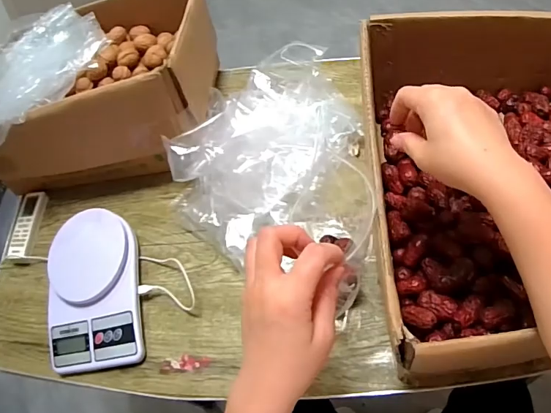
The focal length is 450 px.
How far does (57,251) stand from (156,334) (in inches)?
7.37

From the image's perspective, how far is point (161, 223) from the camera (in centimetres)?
63.8

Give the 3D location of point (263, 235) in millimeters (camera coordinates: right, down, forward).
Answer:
(-9, 22, 339)

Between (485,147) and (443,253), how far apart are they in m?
0.17

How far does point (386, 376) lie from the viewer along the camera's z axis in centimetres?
45.4

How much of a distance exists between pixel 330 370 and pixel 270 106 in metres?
0.36

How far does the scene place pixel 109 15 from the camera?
684 millimetres

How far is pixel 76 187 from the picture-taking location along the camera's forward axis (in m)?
0.70

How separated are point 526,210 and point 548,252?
0.112ft

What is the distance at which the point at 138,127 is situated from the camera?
26.06 inches

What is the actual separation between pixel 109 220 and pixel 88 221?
0.04 meters

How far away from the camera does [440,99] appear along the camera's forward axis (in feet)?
1.07

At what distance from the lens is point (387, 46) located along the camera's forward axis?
0.56 metres

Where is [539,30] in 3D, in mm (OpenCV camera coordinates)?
(354, -254, 515)

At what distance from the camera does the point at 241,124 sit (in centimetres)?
60.6

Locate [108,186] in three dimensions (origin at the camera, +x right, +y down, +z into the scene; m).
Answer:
(-0.274, -0.028, 0.690)

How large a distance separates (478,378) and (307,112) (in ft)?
1.35

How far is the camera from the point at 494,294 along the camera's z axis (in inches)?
16.11
